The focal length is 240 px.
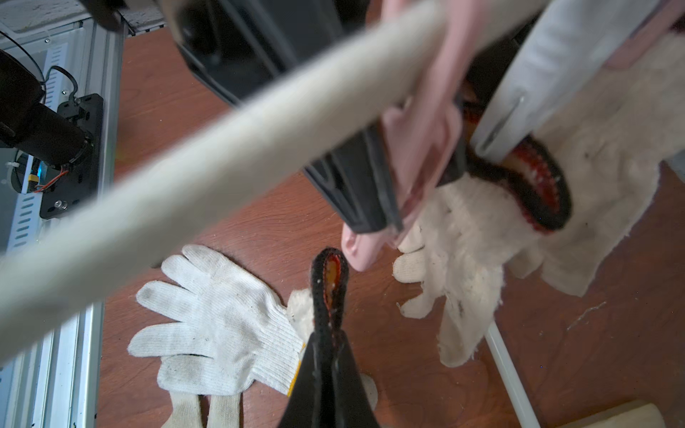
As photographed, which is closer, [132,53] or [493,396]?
[493,396]

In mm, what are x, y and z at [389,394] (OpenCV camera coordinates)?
(58, 169, 236)

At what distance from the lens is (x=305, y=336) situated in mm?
215

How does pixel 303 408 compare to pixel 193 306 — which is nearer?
pixel 303 408

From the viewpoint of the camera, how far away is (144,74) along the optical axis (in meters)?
0.410

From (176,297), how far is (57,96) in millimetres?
408

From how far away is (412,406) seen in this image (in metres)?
0.231

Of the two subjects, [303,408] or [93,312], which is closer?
[303,408]

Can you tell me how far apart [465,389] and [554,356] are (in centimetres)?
9.3

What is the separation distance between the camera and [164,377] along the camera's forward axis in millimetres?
249

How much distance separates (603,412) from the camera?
0.218m

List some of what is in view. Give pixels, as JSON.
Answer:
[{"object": "white clip", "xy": [538, 93]}, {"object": "pink clip", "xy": [419, 159]}]

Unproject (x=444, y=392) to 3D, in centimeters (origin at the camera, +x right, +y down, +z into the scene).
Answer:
(11.0, 16.5, 23.2)

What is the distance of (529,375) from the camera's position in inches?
9.06

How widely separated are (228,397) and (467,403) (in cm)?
23.4

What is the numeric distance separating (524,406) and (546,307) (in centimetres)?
9.1

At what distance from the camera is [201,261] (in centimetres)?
28.2

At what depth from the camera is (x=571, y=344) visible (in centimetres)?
23.5
